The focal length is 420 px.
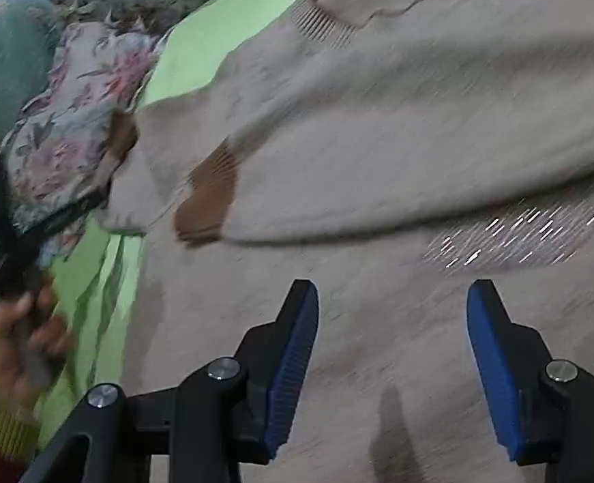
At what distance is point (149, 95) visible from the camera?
1.967 feet

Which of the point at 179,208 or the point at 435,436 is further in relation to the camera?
the point at 179,208

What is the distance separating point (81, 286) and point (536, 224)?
23.29 inches

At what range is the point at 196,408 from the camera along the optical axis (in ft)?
0.25

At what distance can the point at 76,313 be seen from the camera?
0.54m

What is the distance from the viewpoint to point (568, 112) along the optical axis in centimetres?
14.2

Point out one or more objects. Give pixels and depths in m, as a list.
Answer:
- sweater (531,114): 0.159 m

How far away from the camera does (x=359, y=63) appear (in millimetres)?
266

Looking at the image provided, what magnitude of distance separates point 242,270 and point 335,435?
0.414 feet

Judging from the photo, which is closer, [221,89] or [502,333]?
[502,333]

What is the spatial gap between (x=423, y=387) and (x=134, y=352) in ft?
0.87

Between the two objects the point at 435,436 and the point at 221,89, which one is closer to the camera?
the point at 435,436

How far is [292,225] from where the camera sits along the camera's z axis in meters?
0.25

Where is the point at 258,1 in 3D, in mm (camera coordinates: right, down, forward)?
(-58, -278, 441)

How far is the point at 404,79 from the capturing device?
0.759ft

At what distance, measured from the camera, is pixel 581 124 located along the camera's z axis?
134 mm

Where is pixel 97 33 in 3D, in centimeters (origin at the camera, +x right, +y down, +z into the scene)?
(-37.7, -34.5, 63.1)

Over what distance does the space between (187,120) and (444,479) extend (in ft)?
1.30
